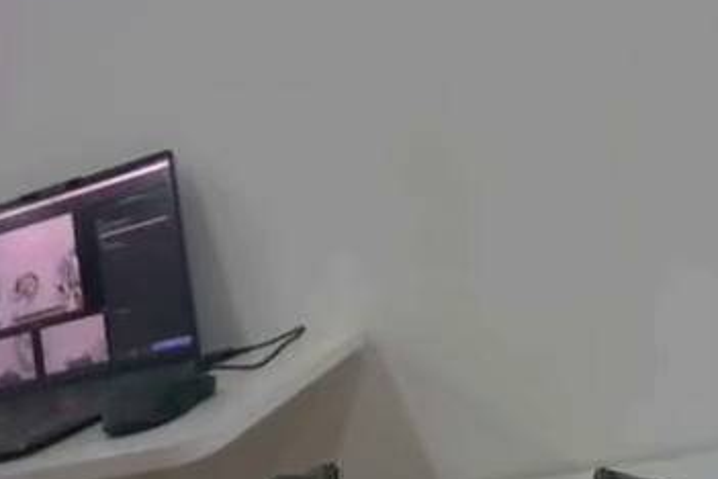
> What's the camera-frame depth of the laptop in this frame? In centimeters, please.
79
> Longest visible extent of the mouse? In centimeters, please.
9
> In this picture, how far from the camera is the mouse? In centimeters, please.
51
